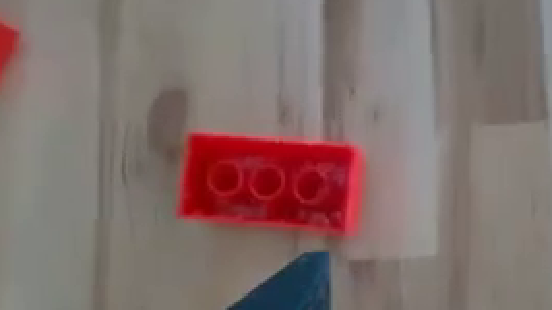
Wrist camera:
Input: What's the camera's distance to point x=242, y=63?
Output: About 11.2 inches from the camera.
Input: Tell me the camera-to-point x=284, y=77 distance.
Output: Roughly 11.0 inches.
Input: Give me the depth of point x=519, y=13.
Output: Somewhere near 10.0 inches.
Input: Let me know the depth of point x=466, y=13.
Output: I'd say 10.3 inches.
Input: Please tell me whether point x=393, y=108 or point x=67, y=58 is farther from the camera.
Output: The more distant is point x=67, y=58.
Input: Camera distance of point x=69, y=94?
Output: Around 12.0 inches.
